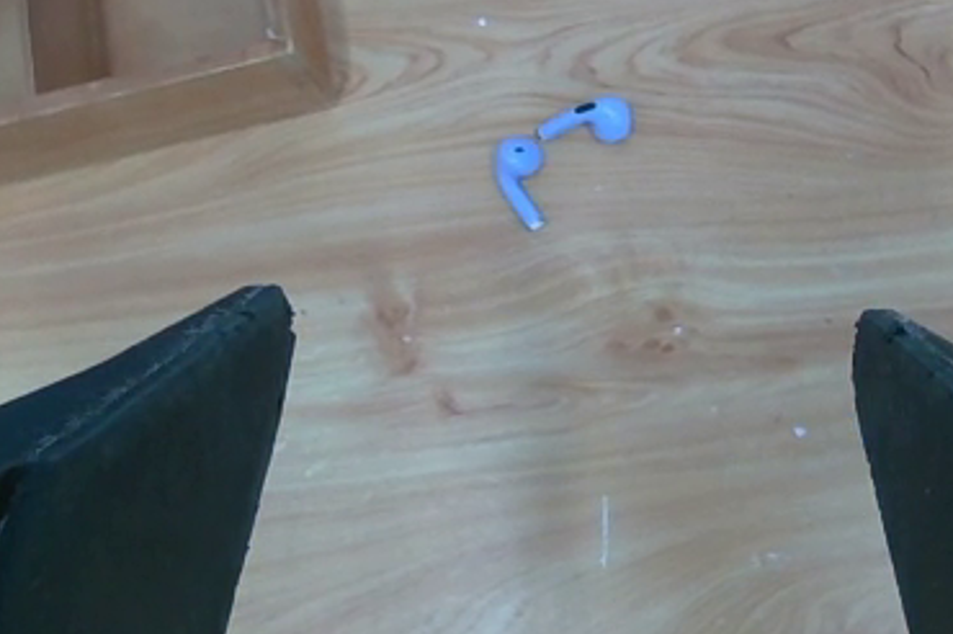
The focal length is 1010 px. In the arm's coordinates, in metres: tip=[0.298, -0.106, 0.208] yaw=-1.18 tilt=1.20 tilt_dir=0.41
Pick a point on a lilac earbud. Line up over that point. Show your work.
Lilac earbud: pixel (516, 153)
Where the gripper would land: (609, 446)
Error right in the picture ~ -0.033 m
Error up in the picture ~ 0.097 m
Picture right, in the arm's axes = (cos(yaw), sin(yaw)) = (cos(-1.18), sin(-1.18)) = (0.381, -0.925)
Picture up, in the arm's axes = (-sin(yaw), cos(yaw)) = (0.925, 0.381)
Move = error right * picture right + error up * picture up = -0.033 * (0.381, -0.925) + 0.097 * (0.925, 0.381) = (0.077, 0.067) m
Goal = tip + move = (0.298, -0.106) + (0.077, 0.067) = (0.375, -0.039) m
Length of the move = sqrt(0.077**2 + 0.067**2) = 0.102 m
Lined up before the move (within 0.02 m)? 0.102 >= 0.02, so no
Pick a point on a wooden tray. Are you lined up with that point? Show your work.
Wooden tray: pixel (104, 3)
Where the gripper would land: (609, 446)
Error right in the picture ~ -0.194 m
Error up in the picture ~ 0.161 m
Picture right, in the arm's axes = (cos(yaw), sin(yaw)) = (cos(-1.18), sin(-1.18)) = (0.381, -0.925)
Picture up, in the arm's axes = (-sin(yaw), cos(yaw)) = (0.925, 0.381)
Move = error right * picture right + error up * picture up = -0.194 * (0.381, -0.925) + 0.161 * (0.925, 0.381) = (0.075, 0.241) m
Goal = tip + move = (0.298, -0.106) + (0.075, 0.241) = (0.373, 0.135) m
Length of the move = sqrt(0.075**2 + 0.241**2) = 0.252 m
Lined up (within 0.02 m)? 0.252 >= 0.02, so no
